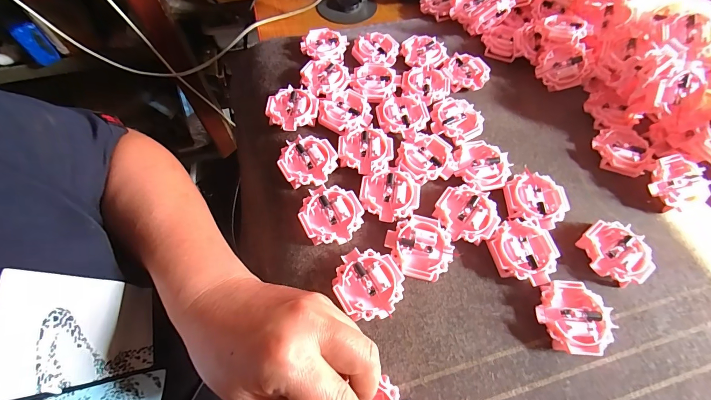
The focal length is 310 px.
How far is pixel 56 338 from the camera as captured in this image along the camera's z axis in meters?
0.18

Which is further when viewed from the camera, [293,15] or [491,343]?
[293,15]

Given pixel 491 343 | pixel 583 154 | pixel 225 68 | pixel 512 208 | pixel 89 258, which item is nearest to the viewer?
pixel 89 258

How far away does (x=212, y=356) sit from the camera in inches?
7.07

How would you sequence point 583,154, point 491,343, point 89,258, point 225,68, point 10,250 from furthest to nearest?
point 225,68, point 583,154, point 491,343, point 89,258, point 10,250

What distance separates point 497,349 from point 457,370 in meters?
0.04

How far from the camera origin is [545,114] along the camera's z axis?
35.2 centimetres

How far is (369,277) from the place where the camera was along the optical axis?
0.803 feet

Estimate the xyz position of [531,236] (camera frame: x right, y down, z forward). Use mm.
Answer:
(151, 31, 270)

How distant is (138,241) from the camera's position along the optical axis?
0.24 metres

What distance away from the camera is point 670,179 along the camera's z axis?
11.48 inches

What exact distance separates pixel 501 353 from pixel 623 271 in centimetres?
12.3

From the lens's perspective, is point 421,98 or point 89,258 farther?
point 421,98

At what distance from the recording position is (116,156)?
0.27 metres

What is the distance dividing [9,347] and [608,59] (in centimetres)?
53.4

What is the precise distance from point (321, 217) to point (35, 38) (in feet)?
2.29

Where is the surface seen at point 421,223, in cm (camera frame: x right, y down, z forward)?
(5.7, 2.0, 26.8)

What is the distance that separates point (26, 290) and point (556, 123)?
1.497ft

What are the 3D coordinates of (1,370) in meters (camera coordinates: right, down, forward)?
(-0.176, 0.085, 0.156)

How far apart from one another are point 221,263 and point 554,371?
0.26 meters

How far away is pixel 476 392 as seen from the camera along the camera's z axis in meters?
0.23

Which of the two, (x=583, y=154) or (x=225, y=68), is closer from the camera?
(x=583, y=154)

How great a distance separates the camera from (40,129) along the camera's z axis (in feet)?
0.69
